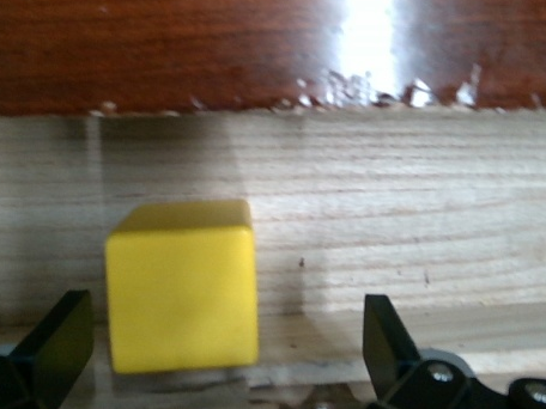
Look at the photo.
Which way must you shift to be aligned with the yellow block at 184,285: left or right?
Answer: left
